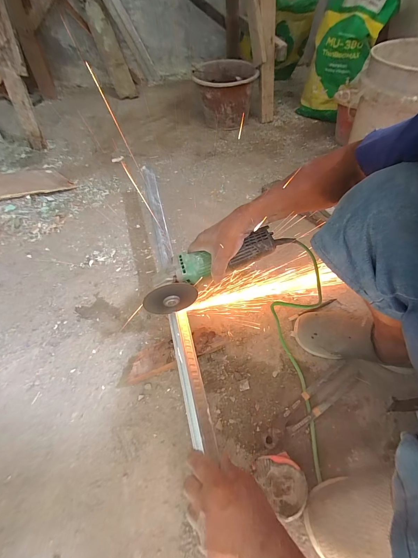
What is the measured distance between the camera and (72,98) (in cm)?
131.4

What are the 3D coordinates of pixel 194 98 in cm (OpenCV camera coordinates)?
(-6.5, -99.9, 136.1)

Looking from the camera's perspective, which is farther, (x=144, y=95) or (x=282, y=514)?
(x=144, y=95)

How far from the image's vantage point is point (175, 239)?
2.474ft

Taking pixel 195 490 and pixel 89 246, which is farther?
pixel 89 246

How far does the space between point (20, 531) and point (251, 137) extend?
1.253 metres

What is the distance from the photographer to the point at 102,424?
50.3 cm

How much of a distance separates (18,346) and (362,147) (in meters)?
0.738

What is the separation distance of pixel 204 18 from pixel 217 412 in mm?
1694

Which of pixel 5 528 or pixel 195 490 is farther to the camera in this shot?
pixel 5 528

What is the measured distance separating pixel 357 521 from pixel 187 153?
1120mm

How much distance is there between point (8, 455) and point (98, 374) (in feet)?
0.549

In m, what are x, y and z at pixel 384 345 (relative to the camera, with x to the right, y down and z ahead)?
(0.330, 0.119, 0.453)

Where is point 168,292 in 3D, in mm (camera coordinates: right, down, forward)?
(-67, 20, 470)

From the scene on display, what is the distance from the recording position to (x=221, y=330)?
58.3cm

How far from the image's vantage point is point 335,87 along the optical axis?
98.1 centimetres

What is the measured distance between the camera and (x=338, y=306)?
23.30 inches

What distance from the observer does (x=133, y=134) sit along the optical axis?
3.646 feet

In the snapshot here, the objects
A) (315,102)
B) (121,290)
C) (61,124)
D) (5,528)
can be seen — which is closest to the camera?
(5,528)

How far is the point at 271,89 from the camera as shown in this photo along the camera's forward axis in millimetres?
1028

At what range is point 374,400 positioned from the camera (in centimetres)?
48.9

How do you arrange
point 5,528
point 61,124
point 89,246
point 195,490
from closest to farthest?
point 195,490
point 5,528
point 89,246
point 61,124

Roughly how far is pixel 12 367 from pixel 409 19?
1512 millimetres
